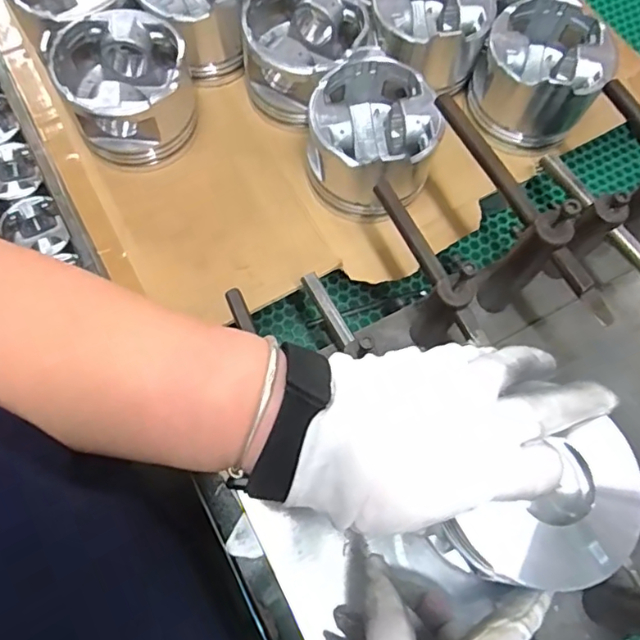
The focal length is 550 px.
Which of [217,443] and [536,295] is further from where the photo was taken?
[536,295]

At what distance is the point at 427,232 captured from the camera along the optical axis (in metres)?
0.47

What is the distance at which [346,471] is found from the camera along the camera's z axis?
0.24 metres

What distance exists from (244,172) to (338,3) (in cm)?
16.1

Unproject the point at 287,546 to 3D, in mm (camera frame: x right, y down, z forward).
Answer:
(-27, 183, 455)

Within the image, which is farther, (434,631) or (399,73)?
(399,73)

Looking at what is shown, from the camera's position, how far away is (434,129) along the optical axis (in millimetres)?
411

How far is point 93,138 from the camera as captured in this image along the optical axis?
0.44m

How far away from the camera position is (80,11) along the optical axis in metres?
0.44

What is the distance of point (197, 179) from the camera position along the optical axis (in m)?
0.48

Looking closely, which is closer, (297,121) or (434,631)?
(434,631)

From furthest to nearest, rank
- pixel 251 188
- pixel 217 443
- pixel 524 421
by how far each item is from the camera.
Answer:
1. pixel 251 188
2. pixel 524 421
3. pixel 217 443

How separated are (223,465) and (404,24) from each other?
39.5 cm

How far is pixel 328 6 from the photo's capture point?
0.46 m

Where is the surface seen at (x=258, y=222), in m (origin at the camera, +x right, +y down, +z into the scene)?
(-0.052, -0.082, 0.460)

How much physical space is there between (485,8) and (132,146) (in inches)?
12.43

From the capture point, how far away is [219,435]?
239mm

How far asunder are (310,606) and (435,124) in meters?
0.38

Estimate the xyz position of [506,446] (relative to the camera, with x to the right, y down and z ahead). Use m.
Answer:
(0.088, 0.059, 0.264)

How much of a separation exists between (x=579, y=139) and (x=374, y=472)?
0.41 meters

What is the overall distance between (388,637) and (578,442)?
0.14 meters

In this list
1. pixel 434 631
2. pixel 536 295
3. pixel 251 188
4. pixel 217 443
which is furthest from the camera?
pixel 251 188

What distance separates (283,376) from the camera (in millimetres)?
242
